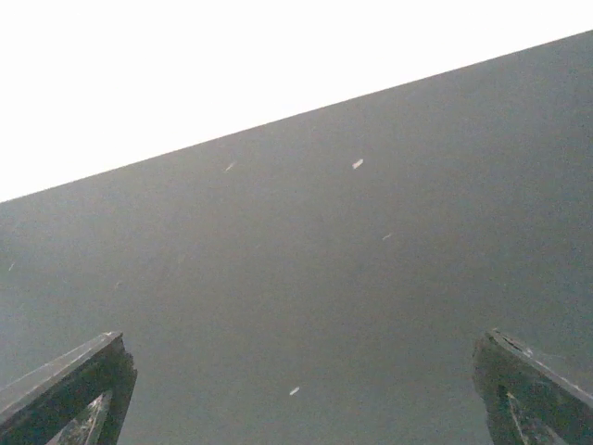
The photo places pixel (x=522, y=425) at a depth of 7.9 cm.
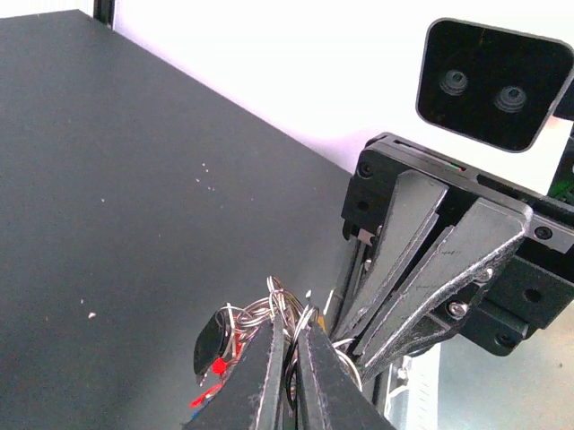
The photo places pixel (x=113, y=262) at a depth of 38.4 cm.
